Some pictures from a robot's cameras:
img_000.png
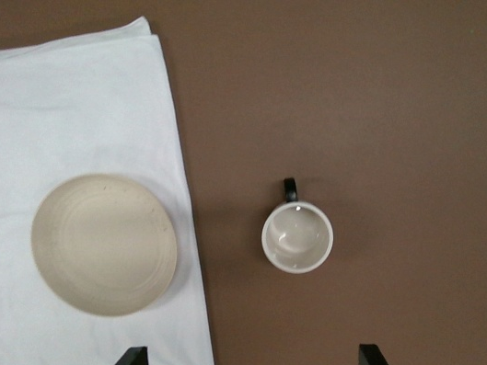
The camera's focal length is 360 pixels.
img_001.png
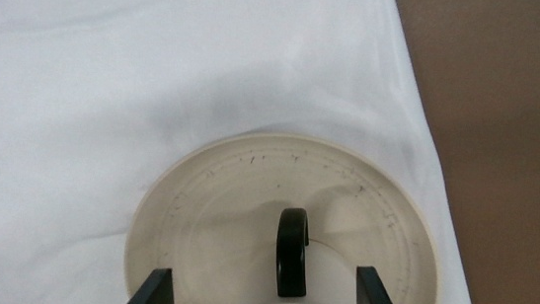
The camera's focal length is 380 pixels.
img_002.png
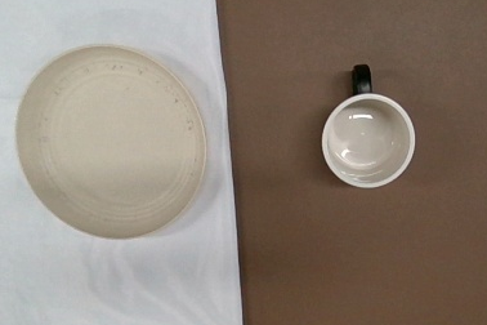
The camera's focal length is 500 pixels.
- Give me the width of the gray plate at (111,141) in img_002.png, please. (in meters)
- 0.230 metres
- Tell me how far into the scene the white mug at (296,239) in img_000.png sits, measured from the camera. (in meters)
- 0.561 metres
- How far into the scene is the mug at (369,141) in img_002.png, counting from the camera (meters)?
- 0.593 metres
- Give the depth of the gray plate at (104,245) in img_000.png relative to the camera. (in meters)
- 0.563 metres
